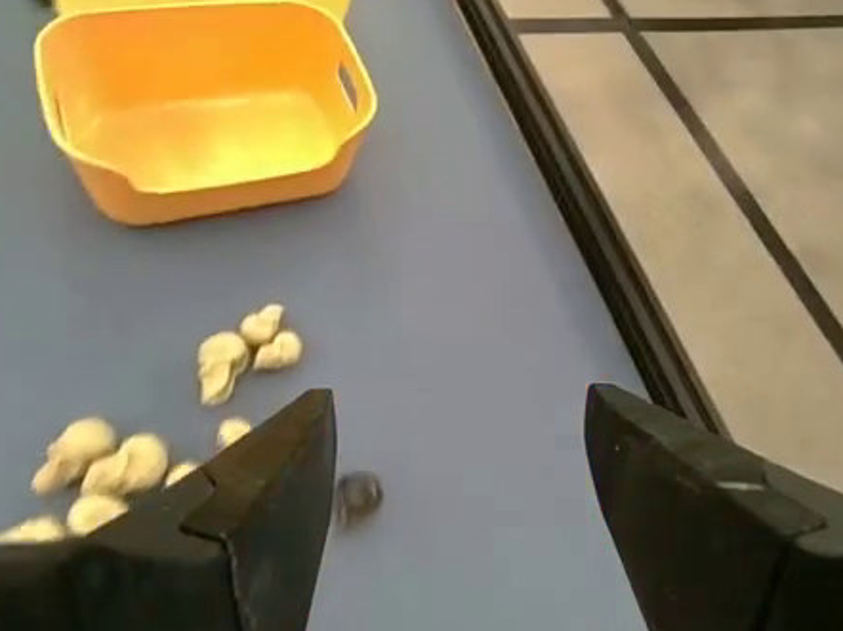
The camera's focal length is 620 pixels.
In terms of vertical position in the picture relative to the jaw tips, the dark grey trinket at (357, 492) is further down.
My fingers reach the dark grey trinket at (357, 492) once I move 3 centimeters left, 11 centimeters down and 13 centimeters forward.
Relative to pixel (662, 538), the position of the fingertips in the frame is higher.
